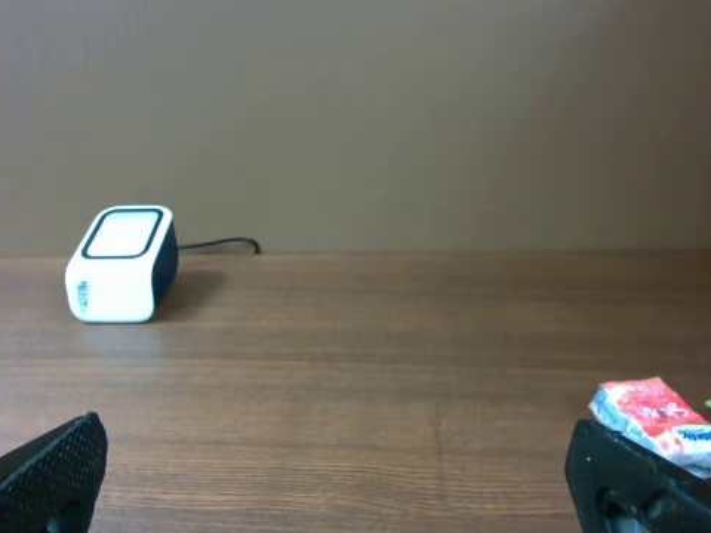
| additional distance the spot at (59, 202) beyond the spot at (285, 489) | 0.30 m |
| additional distance the spot at (206, 231) beyond the spot at (412, 379) | 0.22 m |
| additional distance the spot at (39, 356) beyond the spot at (381, 499) | 0.14 m |
| distance from camera to the spot at (412, 132) | 0.58 m |
| Euclidean the spot at (381, 499)–the spot at (285, 489) | 0.06 m |
| distance between the spot at (412, 379) and the spot at (412, 132) | 0.31 m |
